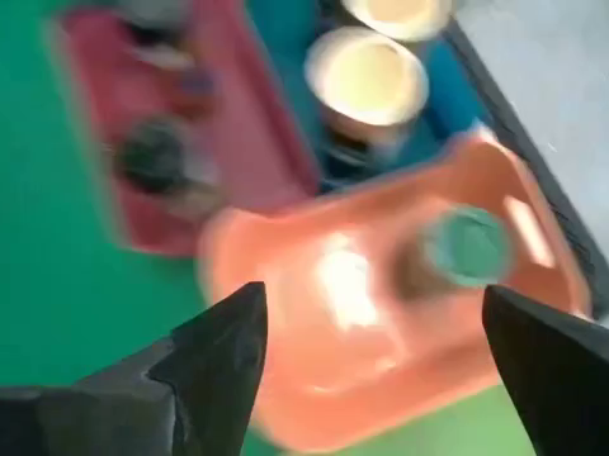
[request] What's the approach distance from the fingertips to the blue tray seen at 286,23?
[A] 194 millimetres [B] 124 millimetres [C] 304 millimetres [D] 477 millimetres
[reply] [C]
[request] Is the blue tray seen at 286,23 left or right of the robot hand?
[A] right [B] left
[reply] [B]
